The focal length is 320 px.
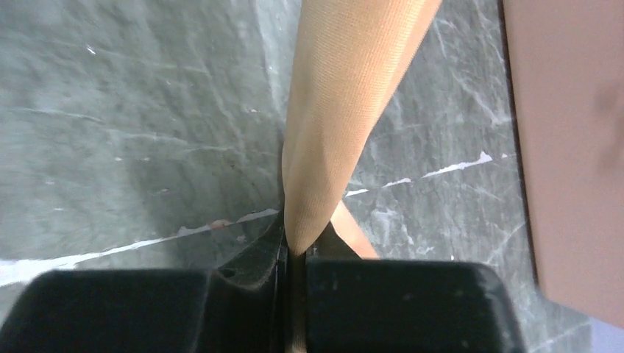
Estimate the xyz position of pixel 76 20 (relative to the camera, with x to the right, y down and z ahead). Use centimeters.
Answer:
(-8.3, -5.3, 10.8)

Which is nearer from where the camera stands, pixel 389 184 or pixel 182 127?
pixel 182 127

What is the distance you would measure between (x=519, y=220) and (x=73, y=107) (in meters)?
0.36

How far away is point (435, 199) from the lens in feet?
0.76

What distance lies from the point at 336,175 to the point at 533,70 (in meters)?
0.27

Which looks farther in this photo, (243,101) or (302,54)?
(243,101)

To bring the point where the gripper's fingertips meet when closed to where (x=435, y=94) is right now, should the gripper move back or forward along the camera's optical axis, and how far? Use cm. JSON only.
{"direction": "forward", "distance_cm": 8.0}

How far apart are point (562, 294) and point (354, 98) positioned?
1.203ft

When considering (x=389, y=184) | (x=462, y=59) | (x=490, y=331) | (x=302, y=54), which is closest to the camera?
(x=490, y=331)

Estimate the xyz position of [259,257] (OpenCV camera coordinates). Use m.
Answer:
(-0.016, 0.022, 0.087)

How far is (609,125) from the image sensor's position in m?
0.23

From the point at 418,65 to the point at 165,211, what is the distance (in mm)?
182

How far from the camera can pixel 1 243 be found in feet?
0.32

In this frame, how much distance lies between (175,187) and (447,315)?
0.396ft

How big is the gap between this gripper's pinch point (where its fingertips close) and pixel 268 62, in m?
0.07

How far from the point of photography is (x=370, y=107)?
0.08 meters

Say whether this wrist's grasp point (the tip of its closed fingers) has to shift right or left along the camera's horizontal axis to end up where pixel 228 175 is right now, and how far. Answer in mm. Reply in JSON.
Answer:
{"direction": "left", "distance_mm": 34}

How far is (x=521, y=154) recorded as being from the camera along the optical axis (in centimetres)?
30.7

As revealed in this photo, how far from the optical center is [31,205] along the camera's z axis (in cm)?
10.2

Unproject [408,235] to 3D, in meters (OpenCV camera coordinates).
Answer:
(0.062, 0.041, 0.216)

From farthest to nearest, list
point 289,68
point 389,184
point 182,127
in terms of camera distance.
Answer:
point 389,184 > point 289,68 > point 182,127

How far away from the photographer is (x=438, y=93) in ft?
0.76

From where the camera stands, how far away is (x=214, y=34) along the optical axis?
0.14 metres

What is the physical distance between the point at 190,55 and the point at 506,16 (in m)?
0.28

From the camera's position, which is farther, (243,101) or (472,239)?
(472,239)

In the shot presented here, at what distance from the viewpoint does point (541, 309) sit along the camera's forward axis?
357 millimetres

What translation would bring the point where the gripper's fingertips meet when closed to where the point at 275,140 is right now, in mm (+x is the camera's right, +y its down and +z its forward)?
(-15, -35, 5)
